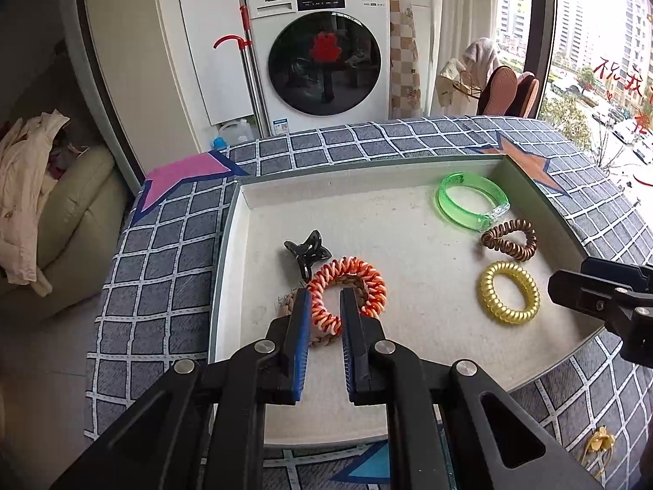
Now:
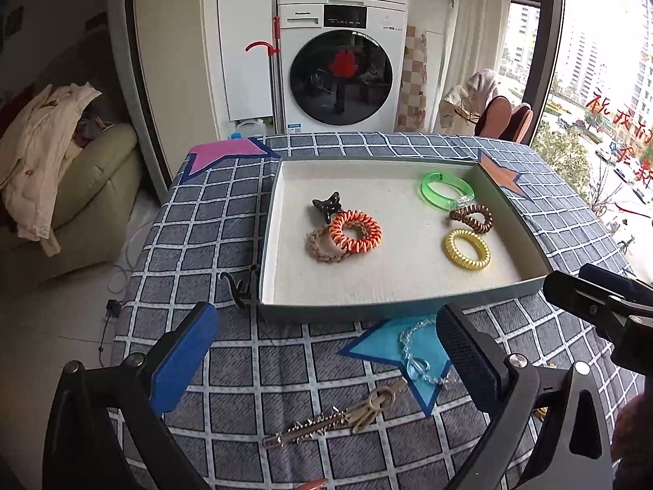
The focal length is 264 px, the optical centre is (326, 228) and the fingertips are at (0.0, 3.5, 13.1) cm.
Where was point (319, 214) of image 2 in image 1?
[295, 264]
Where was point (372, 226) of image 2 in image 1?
[371, 283]
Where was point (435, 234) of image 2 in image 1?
[465, 273]
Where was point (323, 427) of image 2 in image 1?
out of view
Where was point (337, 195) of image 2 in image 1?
[318, 235]
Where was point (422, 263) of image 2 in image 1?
[451, 325]
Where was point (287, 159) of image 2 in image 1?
[249, 180]
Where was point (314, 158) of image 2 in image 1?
[286, 173]
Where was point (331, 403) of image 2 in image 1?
out of view
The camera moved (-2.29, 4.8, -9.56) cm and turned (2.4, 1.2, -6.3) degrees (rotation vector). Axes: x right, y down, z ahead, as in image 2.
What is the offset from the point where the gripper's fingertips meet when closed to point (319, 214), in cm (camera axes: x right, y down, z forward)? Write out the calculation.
In image 1: (295, 264)
Lens distortion: small
With the camera's turn undone = (295, 264) rotated by (-2.4, -1.2, 6.3) degrees = (285, 271)
Disparity in y = 271 - 214 = 57 px
Pixels from centre = 271 - 228 = 43 px
Depth = (focal length * move down - pixels from centre * move ahead) / disparity = (264 * 4.8 - 43 * (-9.56)) / 57 = (1267.2 - (-411.08)) / 57 = 1678.28 / 57 = 29.4 cm
Right of the camera = (x - centre x) * depth / focal length = (319 - 326) * 29.4 / 264 = -0.8 cm
Down from the camera = (y - centre y) * depth / focal length = (214 - 228) * 29.4 / 264 = -1.6 cm
From the fingertips = (right, down, depth) - fingertips = (-0.8, -1.6, 29.4) - (0.0, 3.5, 13.1) = (-0.8, -5.1, 16.3) cm
Between the fingers? no
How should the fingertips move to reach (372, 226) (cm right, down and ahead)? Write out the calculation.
In image 1: (371, 283)
Lens distortion: small
With the camera's turn undone = (371, 283) rotated by (-2.4, -1.2, 6.3) degrees = (359, 299)
Disparity in y = 299 - 226 = 73 px
Pixels from centre = 299 - 228 = 71 px
Depth = (focal length * move down - pixels from centre * move ahead) / disparity = (264 * 4.8 - 71 * (-9.56)) / 73 = (1267.2 - (-678.76)) / 73 = 1945.96 / 73 = 26.7 cm
Right of the camera = (x - centre x) * depth / focal length = (372 - 326) * 26.7 / 264 = 4.7 cm
Down from the camera = (y - centre y) * depth / focal length = (226 - 228) * 26.7 / 264 = -0.2 cm
From the fingertips = (right, down, depth) - fingertips = (4.7, -0.2, 26.7) - (0.0, 3.5, 13.1) = (4.7, -3.7, 13.6) cm
Between the fingers? no
